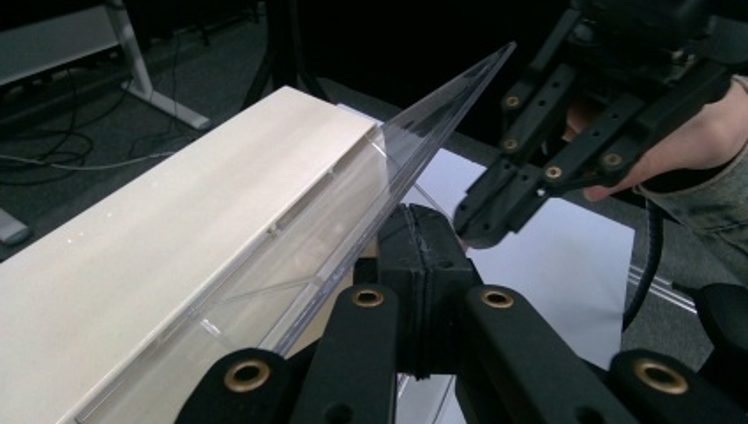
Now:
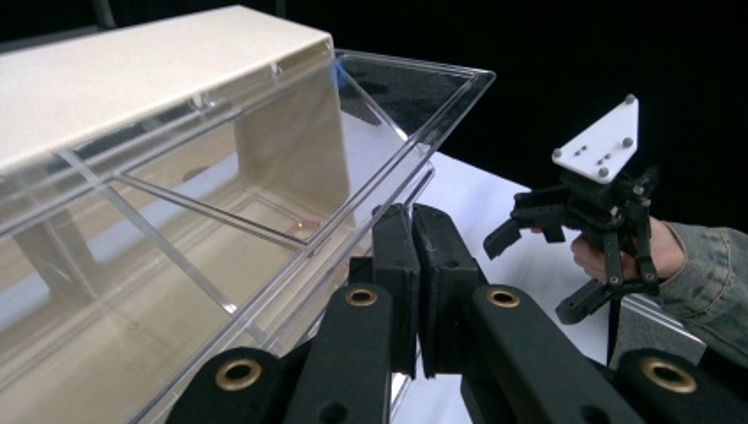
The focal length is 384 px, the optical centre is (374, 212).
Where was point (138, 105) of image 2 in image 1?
[232, 249]
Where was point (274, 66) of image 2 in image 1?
[331, 171]
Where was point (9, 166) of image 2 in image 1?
[153, 339]
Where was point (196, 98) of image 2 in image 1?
[272, 226]
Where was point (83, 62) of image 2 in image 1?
[175, 196]
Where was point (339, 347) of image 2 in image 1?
on the gripper
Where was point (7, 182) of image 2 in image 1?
[152, 350]
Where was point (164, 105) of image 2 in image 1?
[252, 243]
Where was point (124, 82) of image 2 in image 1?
[214, 219]
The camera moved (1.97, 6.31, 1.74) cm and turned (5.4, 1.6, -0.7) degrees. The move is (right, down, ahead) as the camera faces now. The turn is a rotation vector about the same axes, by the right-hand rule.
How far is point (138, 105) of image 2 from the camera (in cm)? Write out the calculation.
Same point in image 1: (232, 249)
Lens distortion: small
Without the rotation = (232, 249) rotated by (-5.4, -1.6, 0.7) degrees = (217, 285)
Disparity in y = 285 - 105 = 180 px
Pixels from centre = 285 - 212 = 73 px
Depth = (focal length × move down - pixels from centre × move ahead) / disparity = (384 × 6.31 - 73 × 1.74) / 180 = (2423.04 - 127.02) / 180 = 2296.02 / 180 = 12.8 cm
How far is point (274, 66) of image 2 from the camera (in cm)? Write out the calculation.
Same point in image 1: (331, 171)
Lens distortion: small
Without the rotation = (331, 171) rotated by (-5.4, -1.6, 0.7) degrees = (321, 207)
Disparity in y = 207 - 66 = 141 px
Pixels from centre = 207 - 212 = -5 px
Depth = (focal length × move down - pixels from centre × move ahead) / disparity = (384 × 6.31 - (-5) × 1.74) / 141 = (2423.04 - (-8.7)) / 141 = 2431.74 / 141 = 17.2 cm
